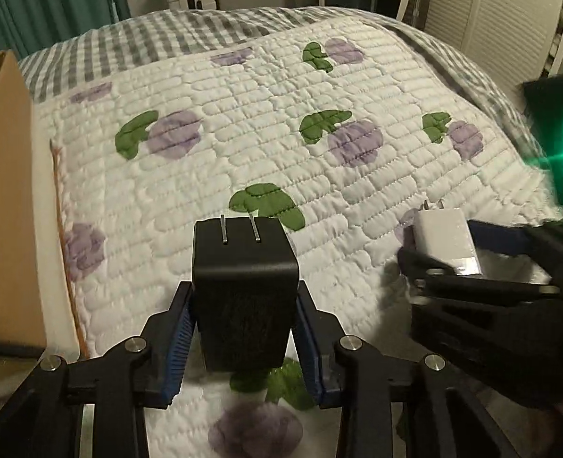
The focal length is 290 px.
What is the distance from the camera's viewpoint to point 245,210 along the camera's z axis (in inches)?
7.33

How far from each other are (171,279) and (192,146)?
0.103m

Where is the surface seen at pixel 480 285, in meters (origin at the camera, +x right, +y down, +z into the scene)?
(0.092, 0.026, 0.108)

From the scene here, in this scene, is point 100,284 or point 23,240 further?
point 100,284

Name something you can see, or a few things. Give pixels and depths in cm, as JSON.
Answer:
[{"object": "boxy plastic charger", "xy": [245, 289], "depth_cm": 9.7}]

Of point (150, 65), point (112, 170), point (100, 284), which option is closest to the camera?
point (100, 284)

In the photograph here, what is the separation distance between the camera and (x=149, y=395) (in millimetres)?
59

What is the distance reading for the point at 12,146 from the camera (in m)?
0.096

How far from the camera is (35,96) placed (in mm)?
193

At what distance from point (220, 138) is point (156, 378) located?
183 millimetres

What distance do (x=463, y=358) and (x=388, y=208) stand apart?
0.122m

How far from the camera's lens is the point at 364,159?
0.209 meters

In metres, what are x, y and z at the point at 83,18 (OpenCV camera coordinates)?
(-1.246, -1.392, 1.187)

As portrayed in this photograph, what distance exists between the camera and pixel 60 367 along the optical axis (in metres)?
0.056

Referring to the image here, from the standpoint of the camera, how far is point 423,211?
0.180m

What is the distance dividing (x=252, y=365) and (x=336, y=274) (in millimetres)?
78

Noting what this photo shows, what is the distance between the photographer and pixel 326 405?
0.221 feet

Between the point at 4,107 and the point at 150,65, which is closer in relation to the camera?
the point at 4,107
